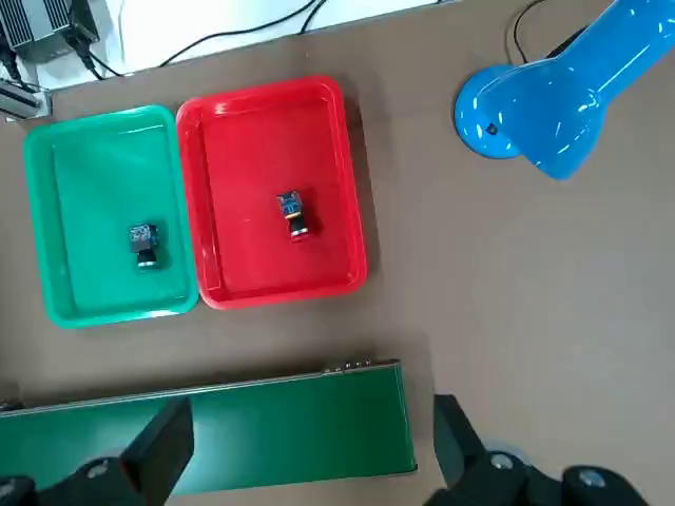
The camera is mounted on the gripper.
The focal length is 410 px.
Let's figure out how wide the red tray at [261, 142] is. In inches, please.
roughly 10.2 in
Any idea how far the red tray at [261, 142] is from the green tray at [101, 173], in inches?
roughly 10.9 in
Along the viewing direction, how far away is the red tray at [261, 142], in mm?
roughly 651 mm
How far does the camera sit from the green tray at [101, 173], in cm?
roughly 67.7 cm
